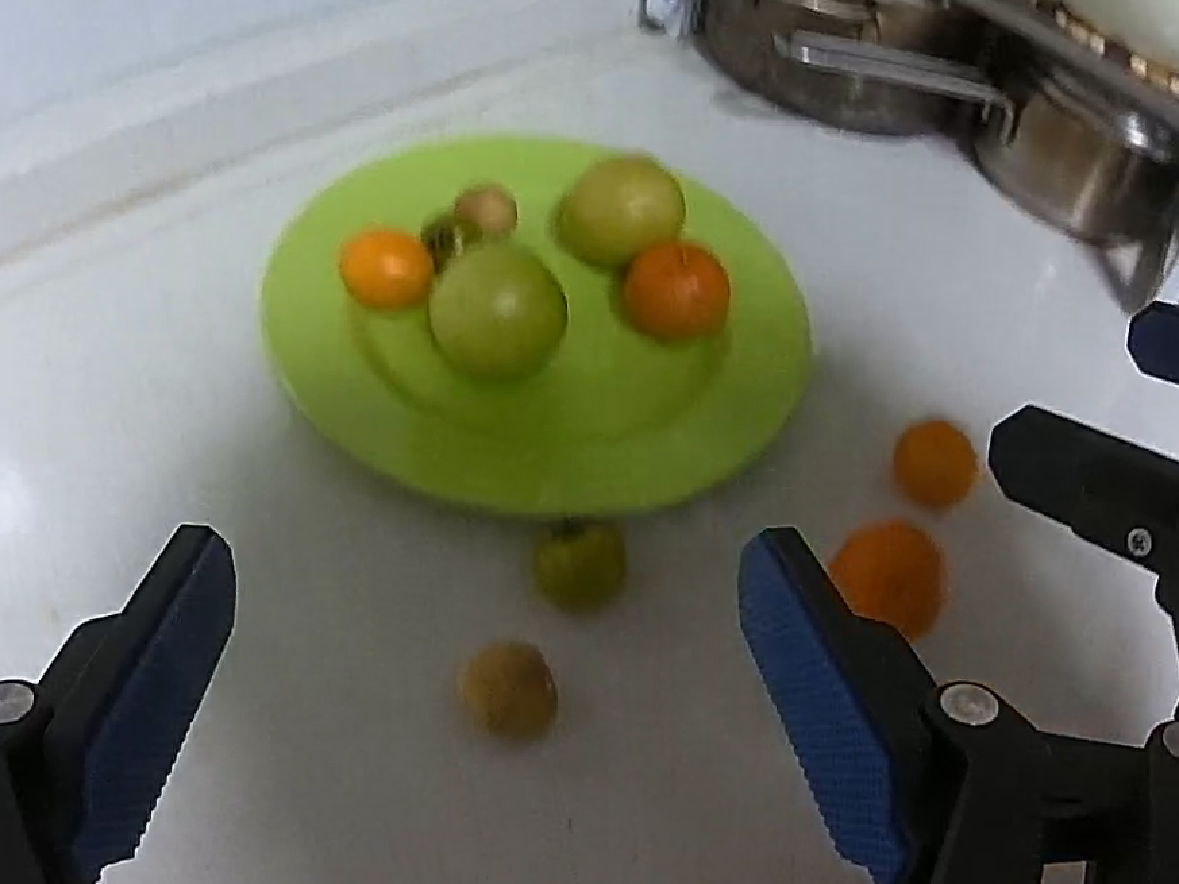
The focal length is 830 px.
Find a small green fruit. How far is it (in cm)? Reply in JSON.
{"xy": [578, 563], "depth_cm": 24.0}
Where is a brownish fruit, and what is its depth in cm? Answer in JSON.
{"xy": [507, 691], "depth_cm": 20.8}
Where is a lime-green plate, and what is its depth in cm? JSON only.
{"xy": [632, 452], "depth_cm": 28.3}
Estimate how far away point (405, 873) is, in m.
0.188
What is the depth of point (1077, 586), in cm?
25.4
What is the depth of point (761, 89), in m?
0.504
